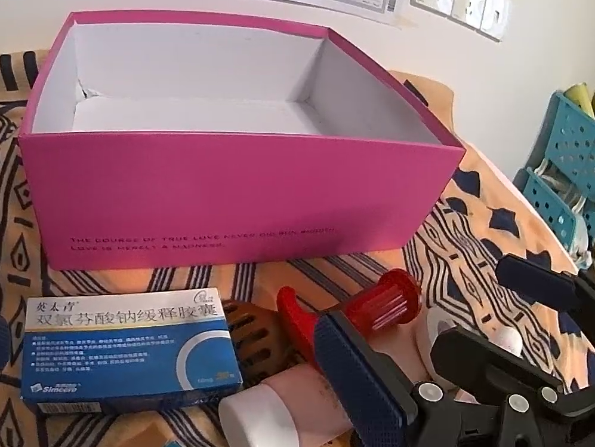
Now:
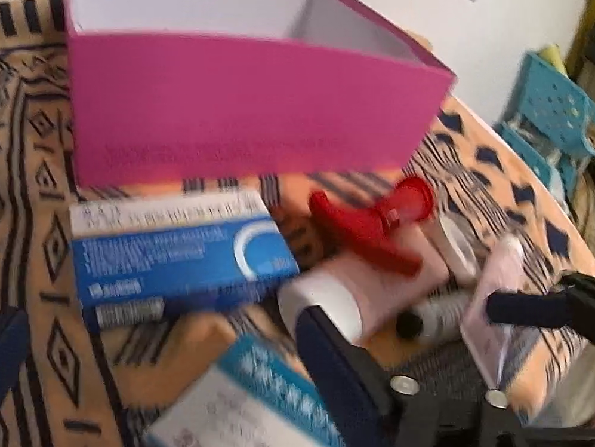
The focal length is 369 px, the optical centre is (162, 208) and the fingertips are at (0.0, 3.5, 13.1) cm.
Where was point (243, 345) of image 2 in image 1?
out of view
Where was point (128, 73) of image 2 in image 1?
[90, 173]
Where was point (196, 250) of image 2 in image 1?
[138, 356]
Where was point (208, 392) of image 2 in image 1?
out of view
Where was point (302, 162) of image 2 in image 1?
[285, 249]
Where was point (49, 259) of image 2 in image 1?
[10, 342]
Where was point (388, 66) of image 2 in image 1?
[389, 147]
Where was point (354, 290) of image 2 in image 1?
[295, 409]
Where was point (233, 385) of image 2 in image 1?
out of view
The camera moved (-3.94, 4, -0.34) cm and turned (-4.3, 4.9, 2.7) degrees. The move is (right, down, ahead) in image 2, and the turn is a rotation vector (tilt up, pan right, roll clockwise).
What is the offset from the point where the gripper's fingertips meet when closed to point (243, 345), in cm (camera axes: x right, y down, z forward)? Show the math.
Same point in image 1: out of view, so can't triangulate
Depth ≈ 14.9 cm
Right of the camera ≈ 3.5 cm
Down from the camera ≈ 5.9 cm
Offset = (right, down, depth) - fingertips = (3.5, 5.9, 14.9) - (0.0, 3.5, 13.1) = (3.5, 2.4, 1.8) cm
Would the fingertips close on that exact spot? no
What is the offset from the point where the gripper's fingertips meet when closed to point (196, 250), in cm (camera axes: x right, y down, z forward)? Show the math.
Same point in image 1: (138, 356)
Lens distortion: small
Without the rotation = (138, 356) rotated by (4.3, -4.9, -2.7) degrees = (113, 327)
Parallax in x = 113 - 196 = -83 px
Pixels from centre = 113 - 162 = -49 px
Depth = (focal length · move right - pixels from centre · move ahead) / parallax = (369 · (-3.94) - (-49) · (-0.34)) / (-83) = (-1453.86 - 16.66) / (-83) = -1470.52 / (-83) = 17.7 cm
Right of the camera = (x - centre x) · depth / focal length = (196 - 162) · 17.7 / 369 = 1.6 cm
Down from the camera = (y - centre y) · depth / focal length = (250 - 208) · 17.7 / 369 = 2.0 cm
Offset = (right, down, depth) - fingertips = (1.6, 2.0, 17.7) - (0.0, 3.5, 13.1) = (1.6, -1.5, 4.6) cm
Would the fingertips close on that exact spot? no
